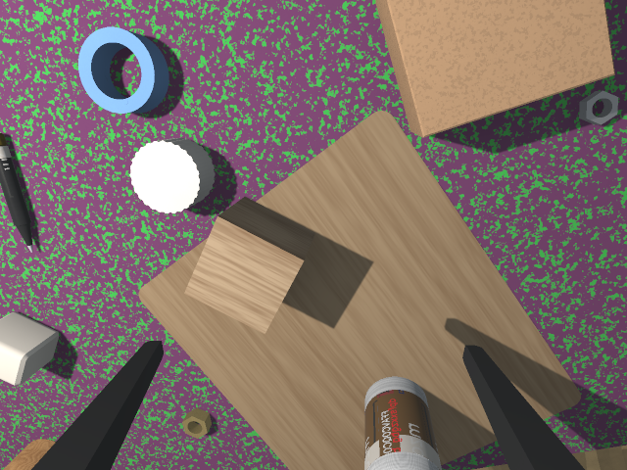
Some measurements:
the nut at pixel (x=607, y=107) distance from lens = 9.1 in
more distant of the block at pixel (x=249, y=262) / the marker at pixel (x=14, y=194) = the marker
the bottle at pixel (x=399, y=427) depth estimate = 10.1 in
the point at (x=300, y=106) depth from viewpoint = 10.1 in
closest to lens, the cap at pixel (x=171, y=174) or the box at pixel (x=490, y=55) = the box
farthest of the point at (x=294, y=56) and the point at (x=449, y=65) = the point at (x=294, y=56)
distance from camera to the point at (x=35, y=307) = 12.8 in
